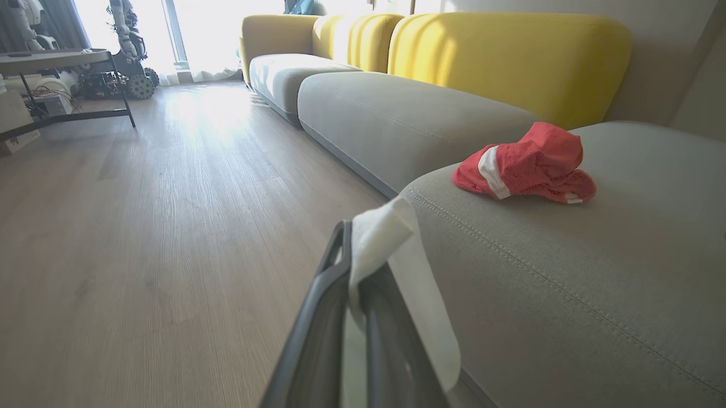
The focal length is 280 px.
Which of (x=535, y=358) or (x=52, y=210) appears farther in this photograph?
(x=52, y=210)

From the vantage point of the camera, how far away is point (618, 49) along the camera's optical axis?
0.922m

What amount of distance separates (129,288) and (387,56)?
1.838 meters

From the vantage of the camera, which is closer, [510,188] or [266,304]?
[510,188]

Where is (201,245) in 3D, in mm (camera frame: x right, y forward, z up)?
(-508, 871, -157)

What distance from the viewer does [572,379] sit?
0.314 meters

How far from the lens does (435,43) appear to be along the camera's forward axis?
1.416 metres

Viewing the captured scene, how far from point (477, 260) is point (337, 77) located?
4.176 feet

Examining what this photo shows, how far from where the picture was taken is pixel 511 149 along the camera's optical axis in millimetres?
408

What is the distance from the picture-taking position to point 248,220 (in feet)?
3.245

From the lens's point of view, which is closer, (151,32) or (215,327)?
(215,327)

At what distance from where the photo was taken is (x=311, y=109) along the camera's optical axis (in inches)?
57.95

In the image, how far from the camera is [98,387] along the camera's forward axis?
0.513 m

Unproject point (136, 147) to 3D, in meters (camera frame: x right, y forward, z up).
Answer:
(-1.302, 1.567, 0.287)

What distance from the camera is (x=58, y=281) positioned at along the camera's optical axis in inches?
28.64

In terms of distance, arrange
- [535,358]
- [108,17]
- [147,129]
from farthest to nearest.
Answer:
1. [108,17]
2. [147,129]
3. [535,358]

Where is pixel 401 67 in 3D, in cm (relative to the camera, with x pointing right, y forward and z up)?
(24.8, 167.3, 78.5)

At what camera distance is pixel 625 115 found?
3.523 ft

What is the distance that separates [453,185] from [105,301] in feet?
2.935

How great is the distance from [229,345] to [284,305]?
0.473 ft

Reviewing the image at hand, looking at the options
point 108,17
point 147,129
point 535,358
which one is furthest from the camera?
point 108,17

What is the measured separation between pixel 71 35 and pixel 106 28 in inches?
12.04

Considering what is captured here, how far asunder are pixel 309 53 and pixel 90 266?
2.558m
